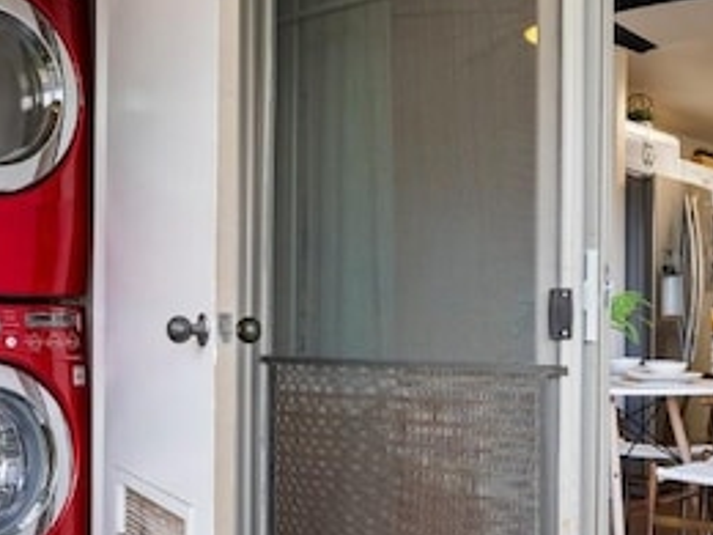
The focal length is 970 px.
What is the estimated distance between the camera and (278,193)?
2570mm

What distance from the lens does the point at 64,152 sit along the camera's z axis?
254 cm

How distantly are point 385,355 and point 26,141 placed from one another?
43.1 inches

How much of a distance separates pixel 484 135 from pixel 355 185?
0.38 m

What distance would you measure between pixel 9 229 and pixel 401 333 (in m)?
1.02

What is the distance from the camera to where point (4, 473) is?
8.09ft

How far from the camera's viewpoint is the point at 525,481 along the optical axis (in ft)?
6.61

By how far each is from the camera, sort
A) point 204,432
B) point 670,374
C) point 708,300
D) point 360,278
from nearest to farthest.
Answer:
point 204,432
point 360,278
point 670,374
point 708,300

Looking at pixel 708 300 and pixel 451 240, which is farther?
pixel 708 300

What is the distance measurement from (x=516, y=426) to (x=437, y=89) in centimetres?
77

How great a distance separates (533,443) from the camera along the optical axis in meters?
2.01

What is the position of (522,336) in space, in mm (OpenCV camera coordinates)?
(347, 146, 2041)

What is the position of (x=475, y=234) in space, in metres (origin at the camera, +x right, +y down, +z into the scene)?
(0.26, -0.07, 2.13)

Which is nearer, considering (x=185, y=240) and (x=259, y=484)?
(x=185, y=240)

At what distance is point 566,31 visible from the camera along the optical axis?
2006 millimetres

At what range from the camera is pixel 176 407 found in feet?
6.53

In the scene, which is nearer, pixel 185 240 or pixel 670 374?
pixel 185 240

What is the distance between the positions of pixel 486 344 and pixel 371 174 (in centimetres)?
53

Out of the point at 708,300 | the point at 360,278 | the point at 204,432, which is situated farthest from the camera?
the point at 708,300

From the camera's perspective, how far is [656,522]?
344 cm

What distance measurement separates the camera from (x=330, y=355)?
7.83 ft

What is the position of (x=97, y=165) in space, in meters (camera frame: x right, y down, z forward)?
(-0.69, -0.27, 2.60)

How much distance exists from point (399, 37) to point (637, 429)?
2.82 meters
